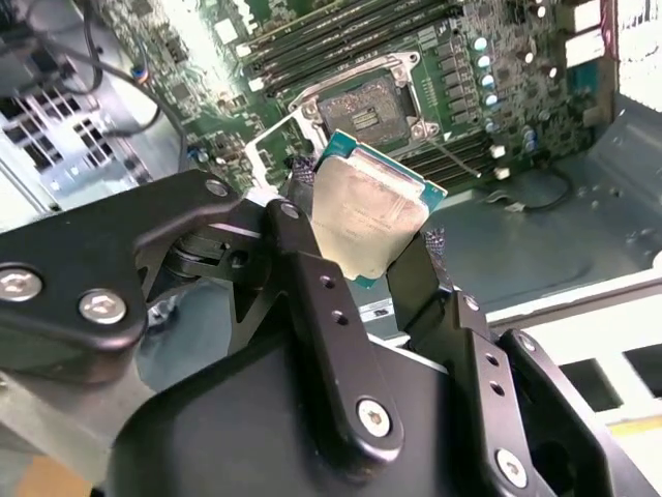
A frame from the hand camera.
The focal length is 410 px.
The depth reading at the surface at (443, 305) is 12 centimetres.
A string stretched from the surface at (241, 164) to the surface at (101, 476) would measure 30 centimetres.
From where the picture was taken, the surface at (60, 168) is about 29 centimetres away.
